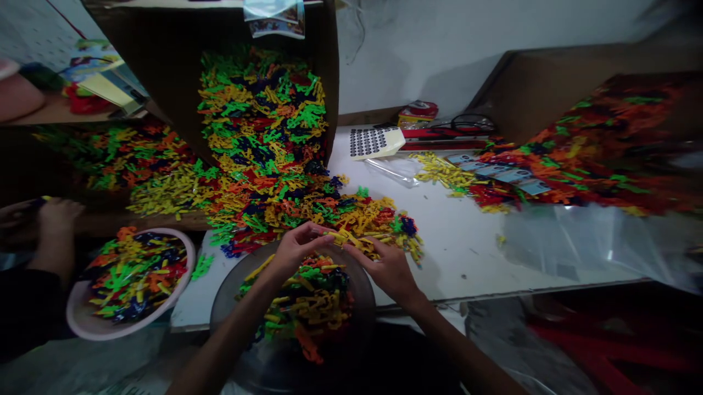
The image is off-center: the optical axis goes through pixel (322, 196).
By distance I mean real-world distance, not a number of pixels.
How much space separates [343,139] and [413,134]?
36.5 cm

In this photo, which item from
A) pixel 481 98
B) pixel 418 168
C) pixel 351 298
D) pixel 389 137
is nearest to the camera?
pixel 351 298

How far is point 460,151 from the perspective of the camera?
85.6 centimetres

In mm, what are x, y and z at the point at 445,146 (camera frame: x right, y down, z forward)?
(619, -335, 868)

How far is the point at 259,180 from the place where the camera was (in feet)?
2.054

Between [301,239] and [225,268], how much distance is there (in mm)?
348

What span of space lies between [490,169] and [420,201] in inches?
14.16

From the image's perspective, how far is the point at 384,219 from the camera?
1.851ft

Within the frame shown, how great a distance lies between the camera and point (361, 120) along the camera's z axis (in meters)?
1.106

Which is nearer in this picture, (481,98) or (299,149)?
(299,149)

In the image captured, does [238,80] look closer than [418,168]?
Yes

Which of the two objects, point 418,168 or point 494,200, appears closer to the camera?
point 494,200

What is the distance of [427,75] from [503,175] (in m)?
0.834

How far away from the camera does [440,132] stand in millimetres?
818

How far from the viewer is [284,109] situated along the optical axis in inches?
24.56

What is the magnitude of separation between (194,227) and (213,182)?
23.0 cm

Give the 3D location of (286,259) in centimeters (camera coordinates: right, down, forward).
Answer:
(-5.6, 13.3, 27.2)

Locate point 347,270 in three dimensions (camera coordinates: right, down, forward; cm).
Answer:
(6.4, 24.9, 43.7)

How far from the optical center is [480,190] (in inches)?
25.79

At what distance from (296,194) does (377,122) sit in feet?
2.977

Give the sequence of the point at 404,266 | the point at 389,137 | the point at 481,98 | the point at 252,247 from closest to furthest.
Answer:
the point at 404,266 < the point at 252,247 < the point at 389,137 < the point at 481,98

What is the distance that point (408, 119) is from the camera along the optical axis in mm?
969

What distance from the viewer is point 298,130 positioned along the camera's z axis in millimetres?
668
